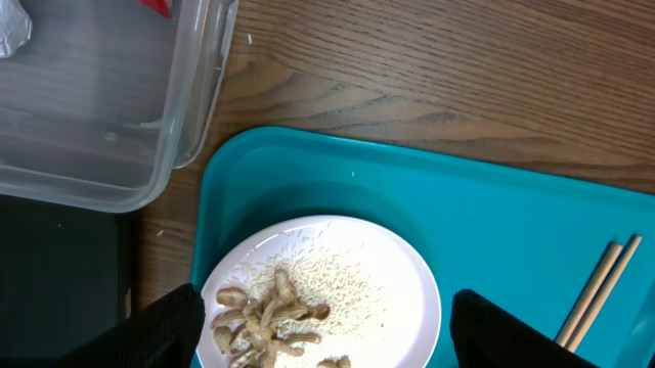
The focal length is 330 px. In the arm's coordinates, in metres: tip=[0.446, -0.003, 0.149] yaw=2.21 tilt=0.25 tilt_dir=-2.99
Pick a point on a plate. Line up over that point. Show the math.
Plate: pixel (310, 239)
Where the gripper would land: (302, 183)
Error right in the image ≈ 0.005 m
Error up in the image ≈ -0.040 m
Image right, in the arm's axes = (cos(yaw), sin(yaw)) = (cos(2.21), sin(2.21)) = (-0.597, 0.803)
Image up, in the arm's axes = (-sin(yaw), cos(yaw)) = (-0.803, -0.597)
Move = error right × image right + error up × image up = 0.005 × (-0.597, 0.803) + (-0.040) × (-0.803, -0.597) = (0.029, 0.028) m
Goal = tip + move = (0.446, -0.003) + (0.029, 0.028) = (0.475, 0.025) m
Distance to move = √(0.029² + 0.028²) = 0.040 m
Lined up to begin with (within 0.02 m)? 0.040 ≥ 0.02, so no
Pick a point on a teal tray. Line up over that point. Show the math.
Teal tray: pixel (510, 229)
Where the gripper would land: (302, 183)
Error right in the image ≈ 0.169 m
Error up in the image ≈ -0.041 m
Image right, in the arm's axes = (cos(yaw), sin(yaw)) = (cos(2.21), sin(2.21)) = (-0.597, 0.803)
Image up, in the arm's axes = (-sin(yaw), cos(yaw)) = (-0.803, -0.597)
Move = error right × image right + error up × image up = 0.169 × (-0.597, 0.803) + (-0.041) × (-0.803, -0.597) = (-0.068, 0.160) m
Goal = tip + move = (0.446, -0.003) + (-0.068, 0.160) = (0.378, 0.157) m
Distance to move = √((-0.068)² + 0.160²) = 0.174 m
Lined up to begin with (within 0.02 m)? 0.174 ≥ 0.02, so no
